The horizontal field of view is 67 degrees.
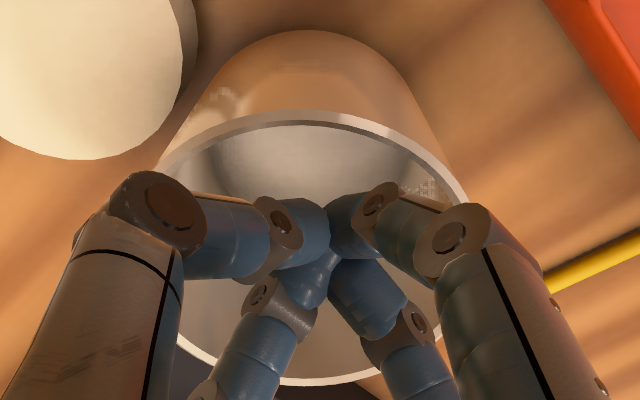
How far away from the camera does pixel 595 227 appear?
240 mm

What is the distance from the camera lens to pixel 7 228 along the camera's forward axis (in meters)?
0.24

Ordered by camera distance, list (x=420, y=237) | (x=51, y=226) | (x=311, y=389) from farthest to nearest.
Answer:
1. (x=311, y=389)
2. (x=51, y=226)
3. (x=420, y=237)

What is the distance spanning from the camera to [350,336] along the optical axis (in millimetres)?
174

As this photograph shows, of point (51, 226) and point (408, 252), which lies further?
point (51, 226)

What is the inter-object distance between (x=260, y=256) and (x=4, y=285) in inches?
9.26

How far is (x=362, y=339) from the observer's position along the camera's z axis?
0.12 meters

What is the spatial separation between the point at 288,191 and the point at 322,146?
28mm

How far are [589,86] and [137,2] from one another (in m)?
0.18

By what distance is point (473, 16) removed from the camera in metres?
0.19

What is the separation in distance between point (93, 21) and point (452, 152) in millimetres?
151

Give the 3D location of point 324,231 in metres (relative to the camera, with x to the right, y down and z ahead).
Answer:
(0.001, 0.007, 0.110)

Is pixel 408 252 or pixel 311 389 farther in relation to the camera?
pixel 311 389

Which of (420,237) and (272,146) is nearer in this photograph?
(420,237)

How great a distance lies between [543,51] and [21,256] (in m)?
0.27

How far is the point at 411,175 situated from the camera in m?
0.20

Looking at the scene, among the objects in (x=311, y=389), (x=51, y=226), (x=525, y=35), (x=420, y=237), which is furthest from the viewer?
(x=311, y=389)

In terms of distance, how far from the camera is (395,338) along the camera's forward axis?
11.4cm

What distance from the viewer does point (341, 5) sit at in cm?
18.4

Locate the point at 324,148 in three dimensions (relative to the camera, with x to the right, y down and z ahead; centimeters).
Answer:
(0.2, -2.2, 21.0)

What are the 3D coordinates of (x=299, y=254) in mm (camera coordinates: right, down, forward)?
(-4, 12, 104)

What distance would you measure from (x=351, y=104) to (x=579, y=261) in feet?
0.61

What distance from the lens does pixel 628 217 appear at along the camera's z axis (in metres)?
0.24
